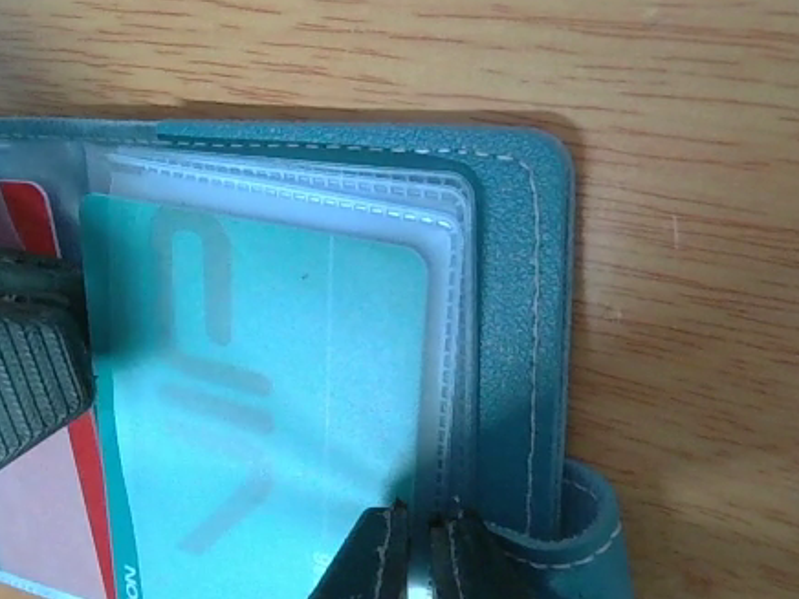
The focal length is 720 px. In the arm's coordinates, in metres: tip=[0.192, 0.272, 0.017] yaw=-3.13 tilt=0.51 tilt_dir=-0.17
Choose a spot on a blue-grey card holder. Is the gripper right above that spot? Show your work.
Blue-grey card holder: at (521, 314)
Going straight down, the gripper lands at: (420, 545)
Offset right in the image ≈ 0.010 m
Offset up in the image ≈ 0.033 m
Image right, in the arm's axes = (cos(yaw), sin(yaw)) = (cos(-3.13), sin(-3.13)) = (-1.000, -0.012)
Image up, in the arm's axes = (-sin(yaw), cos(yaw)) = (0.012, -1.000)
Move = offset right × image right + offset up × image up = 0.010 × (-1.000, -0.012) + 0.033 × (0.012, -1.000) = (-0.010, -0.033) m
New position = tip + move = (0.192, 0.272) + (-0.010, -0.033) = (0.182, 0.239) m
Length of the move = √((-0.010)² + (-0.033)²) = 0.034 m
Lined up (within 0.02 m)? 0.034 ≥ 0.02, so no
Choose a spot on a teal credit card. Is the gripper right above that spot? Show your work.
Teal credit card: at (275, 405)
Going straight down, the gripper lands at: (420, 545)
Offset right in the image ≈ -0.022 m
Offset up in the image ≈ 0.016 m
Image right, in the arm's axes = (cos(yaw), sin(yaw)) = (cos(-3.13), sin(-3.13)) = (-1.000, -0.012)
Image up, in the arm's axes = (-sin(yaw), cos(yaw)) = (0.012, -1.000)
Move = offset right × image right + offset up × image up = -0.022 × (-1.000, -0.012) + 0.016 × (0.012, -1.000) = (0.022, -0.016) m
New position = tip + move = (0.192, 0.272) + (0.022, -0.016) = (0.214, 0.256) m
Length of the move = √(0.022² + (-0.016)²) = 0.027 m
Lined up (within 0.02 m)? 0.027 ≥ 0.02, so no
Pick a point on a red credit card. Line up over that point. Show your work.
Red credit card: at (28, 213)
Going straight down, the gripper lands at: (420, 545)
Offset right in the image ≈ -0.072 m
Offset up in the image ≈ 0.037 m
Image right, in the arm's axes = (cos(yaw), sin(yaw)) = (cos(-3.13), sin(-3.13)) = (-1.000, -0.012)
Image up, in the arm's axes = (-sin(yaw), cos(yaw)) = (0.012, -1.000)
Move = offset right × image right + offset up × image up = -0.072 × (-1.000, -0.012) + 0.037 × (0.012, -1.000) = (0.072, -0.036) m
New position = tip + move = (0.192, 0.272) + (0.072, -0.036) = (0.264, 0.236) m
Length of the move = √(0.072² + (-0.036)²) = 0.080 m
Already lined up (within 0.02 m)? 0.080 ≥ 0.02, so no
